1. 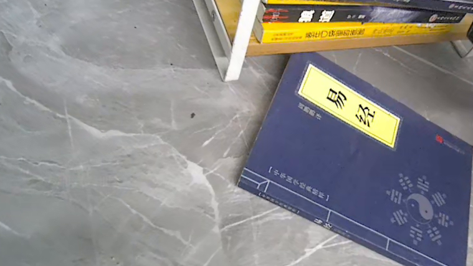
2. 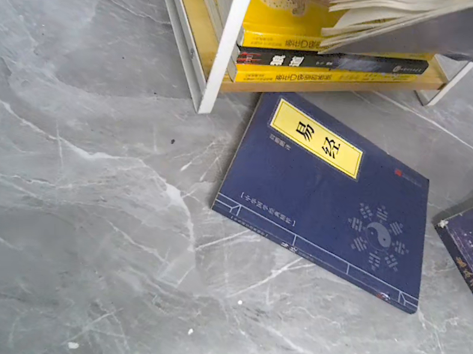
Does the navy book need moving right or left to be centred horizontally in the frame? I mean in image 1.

left

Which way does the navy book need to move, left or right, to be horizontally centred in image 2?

left

